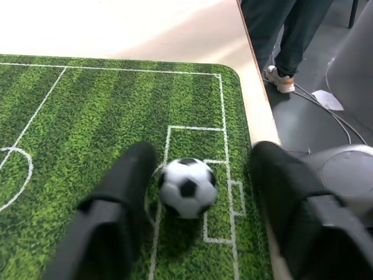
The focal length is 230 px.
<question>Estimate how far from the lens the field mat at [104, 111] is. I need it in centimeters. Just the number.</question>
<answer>13.5</answer>
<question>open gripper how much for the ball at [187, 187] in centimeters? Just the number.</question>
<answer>2.4</answer>
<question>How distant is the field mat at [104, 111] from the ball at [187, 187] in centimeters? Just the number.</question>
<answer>7.5</answer>
